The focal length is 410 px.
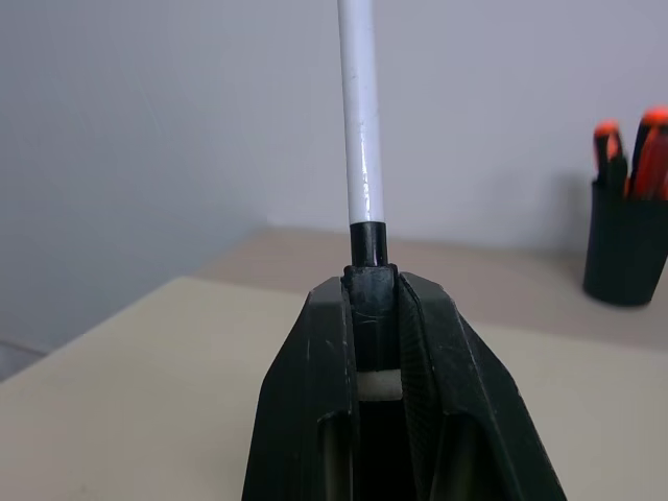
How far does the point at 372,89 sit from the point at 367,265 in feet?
0.144

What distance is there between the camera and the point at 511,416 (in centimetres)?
6.0

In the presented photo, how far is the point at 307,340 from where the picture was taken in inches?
2.78

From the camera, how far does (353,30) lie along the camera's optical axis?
0.334 ft

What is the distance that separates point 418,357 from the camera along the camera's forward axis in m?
0.070

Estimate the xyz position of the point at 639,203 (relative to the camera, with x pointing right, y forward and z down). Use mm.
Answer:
(277, 372, -45)

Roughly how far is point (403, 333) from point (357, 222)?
0.099ft

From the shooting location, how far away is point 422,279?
0.090 meters

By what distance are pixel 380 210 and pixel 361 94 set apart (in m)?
0.029

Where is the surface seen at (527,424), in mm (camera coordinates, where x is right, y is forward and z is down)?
(28, 59, 25)

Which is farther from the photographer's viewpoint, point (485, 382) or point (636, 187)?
point (636, 187)

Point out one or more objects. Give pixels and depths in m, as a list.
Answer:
- white marker (358, 116): 0.101 m

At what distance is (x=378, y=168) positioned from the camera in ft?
0.335

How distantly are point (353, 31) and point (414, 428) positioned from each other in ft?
0.299

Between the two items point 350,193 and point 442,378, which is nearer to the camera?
point 442,378

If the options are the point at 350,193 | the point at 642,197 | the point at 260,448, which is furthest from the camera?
the point at 642,197

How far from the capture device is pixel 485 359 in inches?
2.62

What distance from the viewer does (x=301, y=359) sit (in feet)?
0.221
